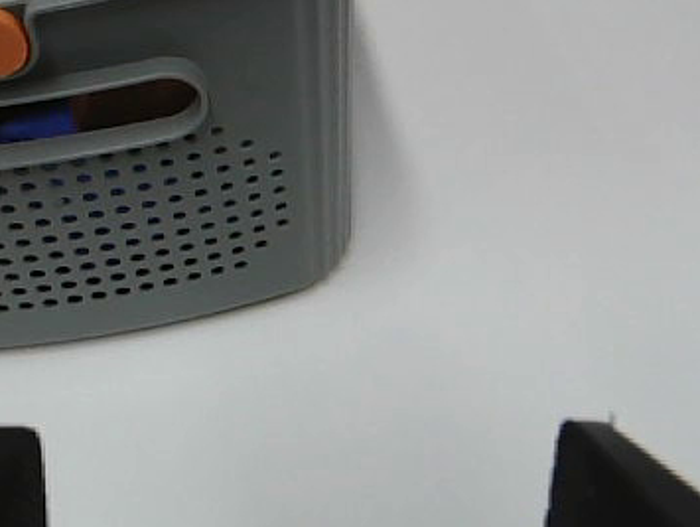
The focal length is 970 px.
What's the camera depth reading for the spot at [174, 437]? About 41 centimetres
Which one is less deep in the scene, the spot at [251, 24] or the spot at [119, 387]? The spot at [251, 24]
Where along the depth axis is the spot at [411, 68], counting from the camera? About 56 centimetres
